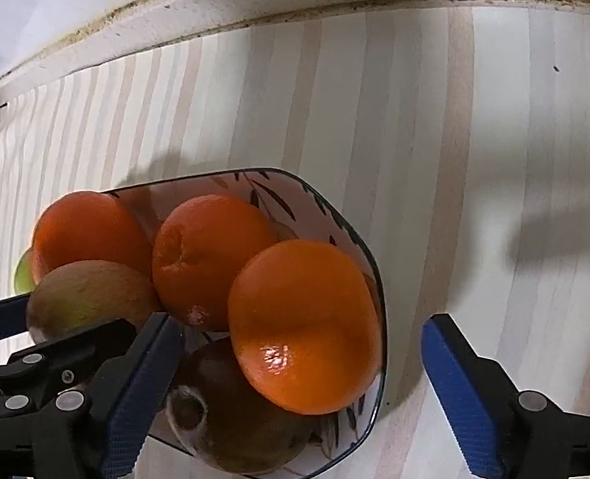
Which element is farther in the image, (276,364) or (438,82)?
(438,82)

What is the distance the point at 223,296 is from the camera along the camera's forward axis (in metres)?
0.164

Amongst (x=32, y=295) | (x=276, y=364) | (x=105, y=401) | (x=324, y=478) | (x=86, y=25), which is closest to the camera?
(x=105, y=401)

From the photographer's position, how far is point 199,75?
0.254 metres

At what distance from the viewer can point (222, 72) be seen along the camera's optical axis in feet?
0.796

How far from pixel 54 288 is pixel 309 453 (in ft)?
0.449

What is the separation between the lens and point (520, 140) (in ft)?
0.499

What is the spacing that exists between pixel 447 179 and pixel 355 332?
8.9 centimetres

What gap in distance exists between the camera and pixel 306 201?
6.96 inches

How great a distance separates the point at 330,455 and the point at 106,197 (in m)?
0.192

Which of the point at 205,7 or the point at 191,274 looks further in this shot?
the point at 205,7

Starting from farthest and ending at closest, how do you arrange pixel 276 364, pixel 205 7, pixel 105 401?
pixel 205 7 → pixel 276 364 → pixel 105 401

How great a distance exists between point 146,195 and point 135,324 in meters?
0.102

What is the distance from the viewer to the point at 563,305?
140mm

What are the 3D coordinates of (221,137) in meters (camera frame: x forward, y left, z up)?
(0.239, 0.045, 0.062)

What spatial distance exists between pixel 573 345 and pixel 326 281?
0.113 m

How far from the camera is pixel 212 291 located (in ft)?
0.538

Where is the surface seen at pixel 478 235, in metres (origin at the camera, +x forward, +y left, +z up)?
(0.162, -0.079, 0.001)

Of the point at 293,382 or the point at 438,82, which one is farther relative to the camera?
the point at 438,82

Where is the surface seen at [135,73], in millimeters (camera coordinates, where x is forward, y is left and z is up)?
(295, 133, 135)

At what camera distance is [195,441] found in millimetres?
153

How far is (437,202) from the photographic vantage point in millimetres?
172

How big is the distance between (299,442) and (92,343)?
0.094m
